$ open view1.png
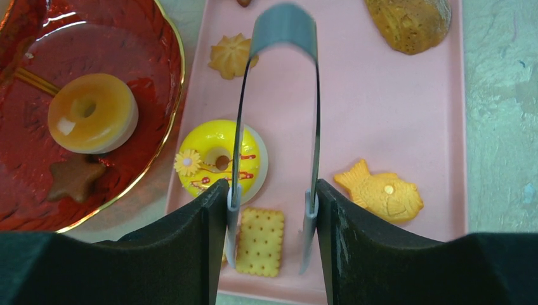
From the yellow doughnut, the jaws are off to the right as seen in the photo.
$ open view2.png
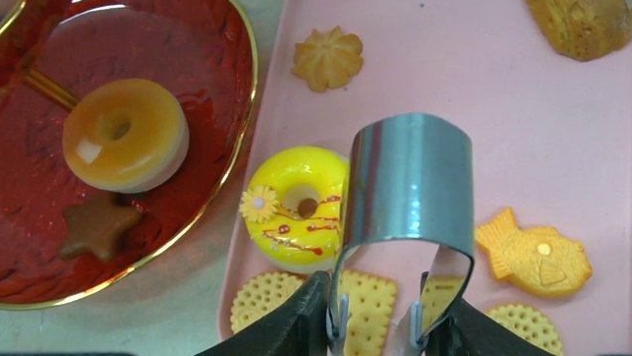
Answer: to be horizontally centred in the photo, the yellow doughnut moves right.
